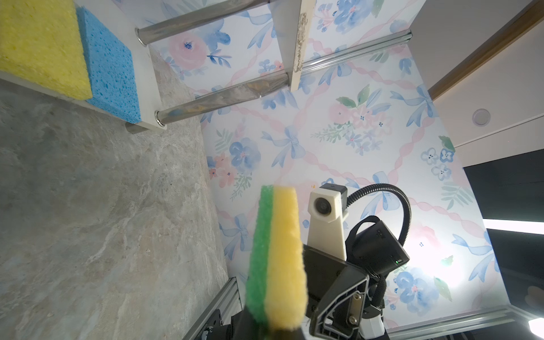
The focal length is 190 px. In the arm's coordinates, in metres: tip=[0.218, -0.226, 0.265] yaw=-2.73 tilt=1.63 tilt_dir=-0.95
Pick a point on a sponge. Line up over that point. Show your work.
Sponge: at (276, 258)
Spot straight below the gripper: left of the image
Gap right in the image ~ -0.023 m, after correcting for the viewing angle (in raw pixels, the point is right of the landing spot)
Gap up in the image ~ -0.014 m
Image right, in the arm's axes = (cos(yaw), sin(yaw)) = (cos(-2.73), sin(-2.73)) = (-0.916, -0.400)
Image up, in the arm's axes = (-sin(yaw), cos(yaw)) = (0.400, -0.916)
Move = gap right * image right + gap up * image up = -0.023 * (-0.916, -0.400) + (-0.014) * (0.400, -0.916) = (0.015, 0.022) m
New position = tip + move = (0.218, -0.226) + (0.015, 0.022) = (0.233, -0.204) m
Length of the move = sqrt(0.015**2 + 0.022**2) = 0.027 m
Lined up before moving (within 0.02 m)? 0.027 >= 0.02, so no
